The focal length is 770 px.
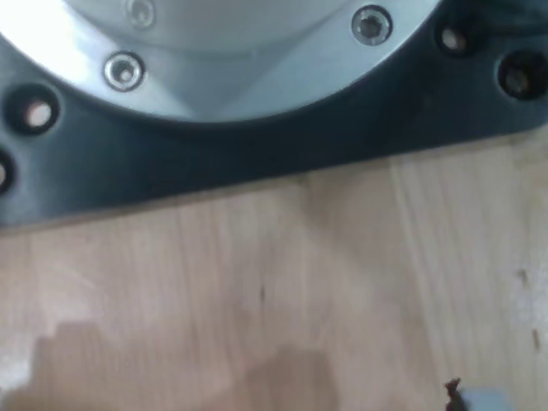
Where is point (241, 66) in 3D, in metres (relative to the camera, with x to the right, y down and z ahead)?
(-0.006, -0.025, 0.141)

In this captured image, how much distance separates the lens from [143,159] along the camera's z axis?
0.563 feet

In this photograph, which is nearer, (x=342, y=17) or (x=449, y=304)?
(x=342, y=17)

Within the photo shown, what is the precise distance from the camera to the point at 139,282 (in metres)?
0.175

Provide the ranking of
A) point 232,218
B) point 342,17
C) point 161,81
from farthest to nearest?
point 232,218 → point 161,81 → point 342,17

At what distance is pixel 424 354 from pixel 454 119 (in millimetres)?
54

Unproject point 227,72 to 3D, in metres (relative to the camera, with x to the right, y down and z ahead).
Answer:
(-0.009, -0.025, 0.144)

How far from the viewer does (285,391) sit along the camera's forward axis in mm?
175

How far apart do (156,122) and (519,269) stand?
0.292 feet

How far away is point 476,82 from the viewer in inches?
7.04

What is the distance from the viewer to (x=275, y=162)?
15.9 cm

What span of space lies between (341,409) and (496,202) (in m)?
0.059

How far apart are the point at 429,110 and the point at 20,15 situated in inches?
3.62

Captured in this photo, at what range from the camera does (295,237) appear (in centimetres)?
17.8

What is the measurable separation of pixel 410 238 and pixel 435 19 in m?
0.049

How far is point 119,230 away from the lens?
0.175m

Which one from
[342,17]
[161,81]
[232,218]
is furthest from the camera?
[232,218]

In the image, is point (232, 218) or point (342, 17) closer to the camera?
point (342, 17)

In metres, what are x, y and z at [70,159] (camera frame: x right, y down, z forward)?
(-0.046, -0.010, 0.171)

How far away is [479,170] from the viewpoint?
0.182 m

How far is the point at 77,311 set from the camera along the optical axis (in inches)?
6.83

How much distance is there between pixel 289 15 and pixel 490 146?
82 millimetres

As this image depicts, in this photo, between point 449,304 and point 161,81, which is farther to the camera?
point 449,304
